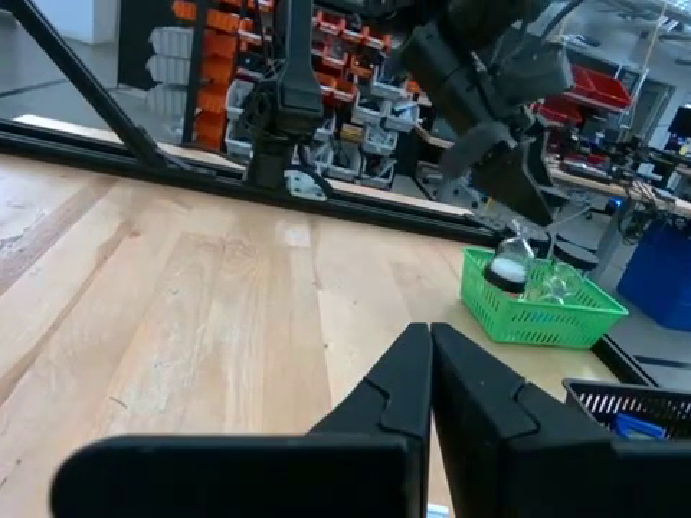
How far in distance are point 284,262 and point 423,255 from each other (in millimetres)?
205

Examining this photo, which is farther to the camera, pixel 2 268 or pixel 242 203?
pixel 242 203

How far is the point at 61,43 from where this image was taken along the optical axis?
53.8 cm

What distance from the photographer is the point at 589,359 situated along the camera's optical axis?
18.45 inches

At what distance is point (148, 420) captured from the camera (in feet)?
0.928

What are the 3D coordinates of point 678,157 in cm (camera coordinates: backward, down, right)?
(-412.9, -95.7, 313.7)

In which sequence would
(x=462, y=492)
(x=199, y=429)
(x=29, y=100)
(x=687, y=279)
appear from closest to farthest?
(x=462, y=492) < (x=199, y=429) < (x=687, y=279) < (x=29, y=100)

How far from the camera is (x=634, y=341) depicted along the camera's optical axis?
248.6cm

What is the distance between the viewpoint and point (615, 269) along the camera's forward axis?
10.876 feet

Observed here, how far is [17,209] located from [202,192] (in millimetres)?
205

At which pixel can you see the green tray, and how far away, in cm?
[540,305], 43.9 cm

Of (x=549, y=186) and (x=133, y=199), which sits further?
(x=133, y=199)

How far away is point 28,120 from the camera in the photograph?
66.0 centimetres

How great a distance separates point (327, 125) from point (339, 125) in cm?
6.8

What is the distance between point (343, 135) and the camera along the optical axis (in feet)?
7.444

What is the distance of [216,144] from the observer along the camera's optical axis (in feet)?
8.010

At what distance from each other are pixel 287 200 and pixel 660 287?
300.5 centimetres

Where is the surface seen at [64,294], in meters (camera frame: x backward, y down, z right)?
(-0.370, 0.027, -0.213)
